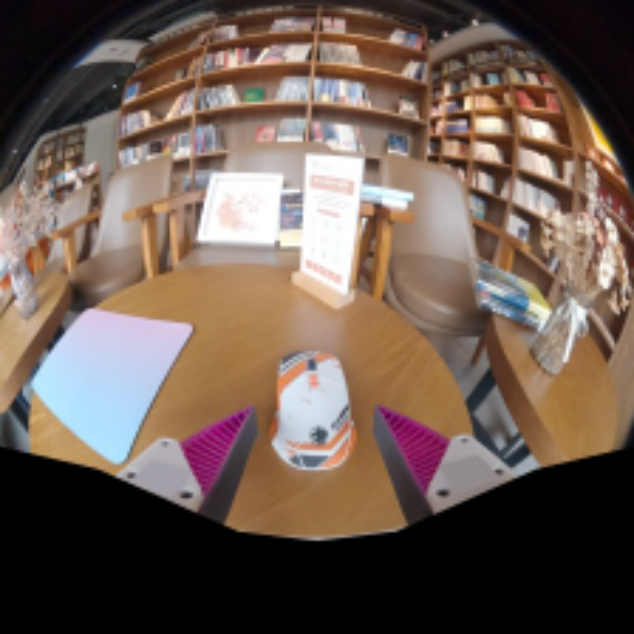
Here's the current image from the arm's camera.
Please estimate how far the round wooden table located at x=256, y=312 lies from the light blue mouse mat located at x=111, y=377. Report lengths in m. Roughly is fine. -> It's about 0.22 meters.
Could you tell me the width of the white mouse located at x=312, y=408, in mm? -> Looks like 56 millimeters.
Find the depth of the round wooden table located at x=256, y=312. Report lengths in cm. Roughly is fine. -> Depth: 34 centimeters.
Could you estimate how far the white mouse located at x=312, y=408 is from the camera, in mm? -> Its depth is about 182 millimeters.
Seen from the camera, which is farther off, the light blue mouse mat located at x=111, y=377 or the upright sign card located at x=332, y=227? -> I think the upright sign card.
